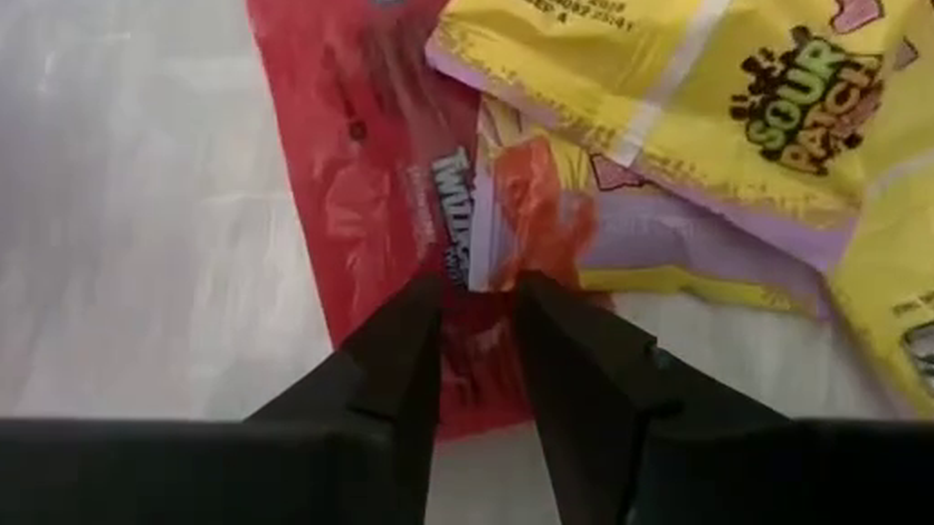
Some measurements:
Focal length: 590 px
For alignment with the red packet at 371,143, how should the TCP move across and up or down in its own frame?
22 mm to the left / 27 mm up
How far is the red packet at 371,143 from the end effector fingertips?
39 mm
